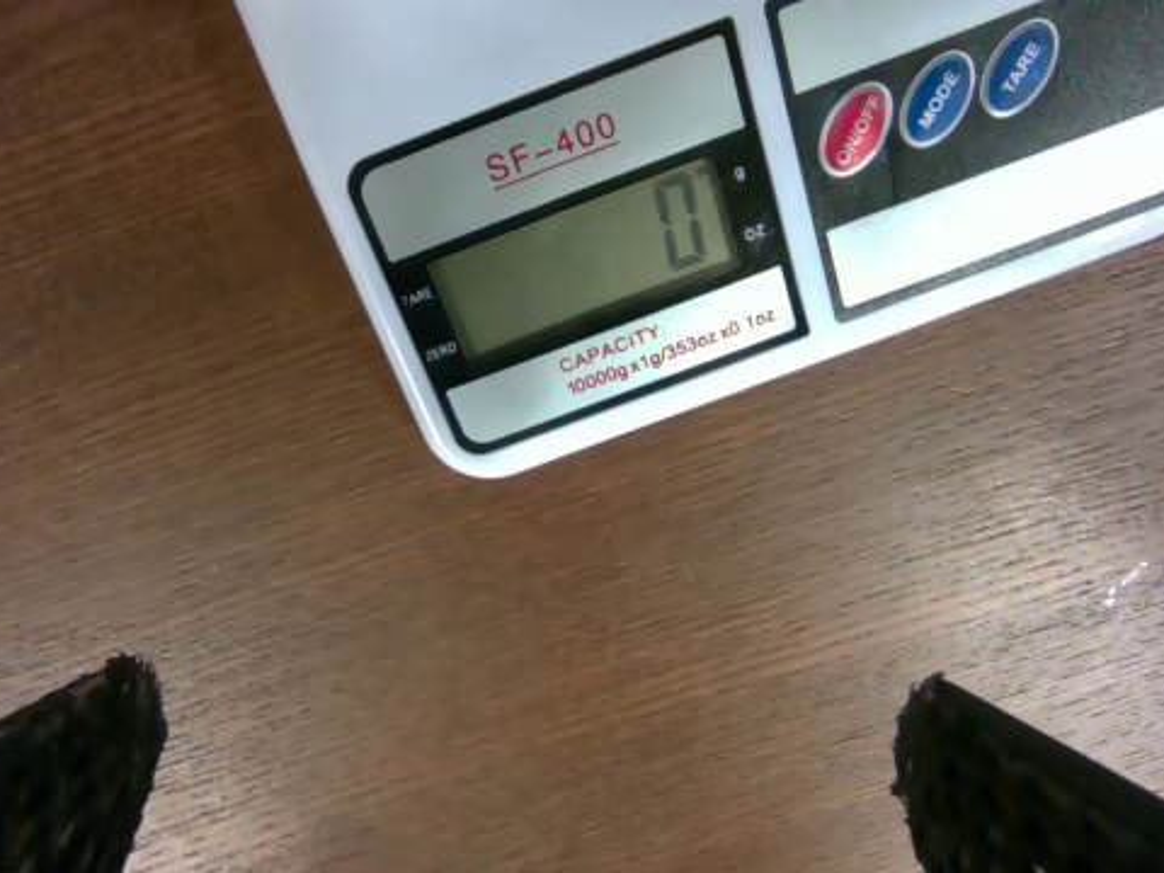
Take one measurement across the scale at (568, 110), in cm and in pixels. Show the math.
True span ≈ 14.8 cm
Opposite edges: (335, 238), (1150, 238)
Span in pixels = 1150 - 335 = 815 px
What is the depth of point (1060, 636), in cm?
17.8
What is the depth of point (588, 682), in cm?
17.8
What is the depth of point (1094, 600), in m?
0.18
